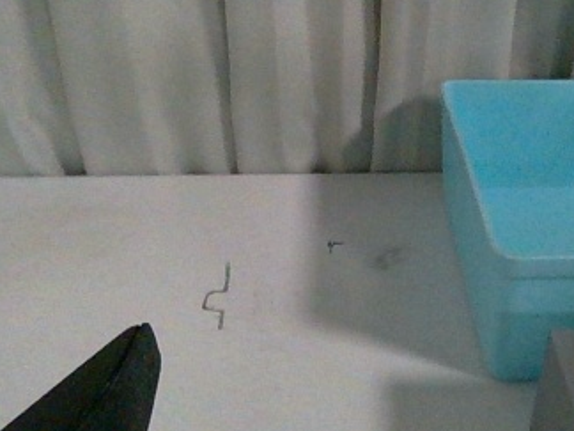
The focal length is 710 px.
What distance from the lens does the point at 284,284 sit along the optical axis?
20.46 inches

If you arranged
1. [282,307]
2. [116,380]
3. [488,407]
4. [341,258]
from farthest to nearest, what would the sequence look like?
[341,258] → [282,307] → [488,407] → [116,380]

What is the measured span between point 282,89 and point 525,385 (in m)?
0.305

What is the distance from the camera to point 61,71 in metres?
0.589

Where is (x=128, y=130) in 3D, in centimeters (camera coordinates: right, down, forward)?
(-13.4, -7.3, 62.2)

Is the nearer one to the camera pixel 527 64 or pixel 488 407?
pixel 488 407

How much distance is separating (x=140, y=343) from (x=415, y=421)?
1.122 feet

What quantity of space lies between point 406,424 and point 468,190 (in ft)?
0.491

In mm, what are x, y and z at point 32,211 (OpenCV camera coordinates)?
(-210, -4, 614)

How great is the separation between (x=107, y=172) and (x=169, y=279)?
16.4cm

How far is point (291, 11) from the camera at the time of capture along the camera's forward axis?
54.4 centimetres

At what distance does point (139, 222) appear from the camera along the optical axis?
59.4 centimetres

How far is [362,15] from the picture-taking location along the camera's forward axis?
546 mm

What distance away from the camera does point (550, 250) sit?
0.532m

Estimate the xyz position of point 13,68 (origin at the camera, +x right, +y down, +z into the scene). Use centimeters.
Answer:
(-21.8, -11.9, 58.9)

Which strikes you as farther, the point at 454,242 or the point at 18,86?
the point at 18,86

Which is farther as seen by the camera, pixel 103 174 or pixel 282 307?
pixel 103 174

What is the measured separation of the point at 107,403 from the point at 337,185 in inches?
21.46

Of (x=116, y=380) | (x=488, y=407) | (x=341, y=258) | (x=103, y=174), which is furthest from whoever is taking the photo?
(x=103, y=174)

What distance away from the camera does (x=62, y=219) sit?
0.602 metres

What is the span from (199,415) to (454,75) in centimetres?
33.0

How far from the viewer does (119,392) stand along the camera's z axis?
3.53 inches

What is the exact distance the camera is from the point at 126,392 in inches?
3.64
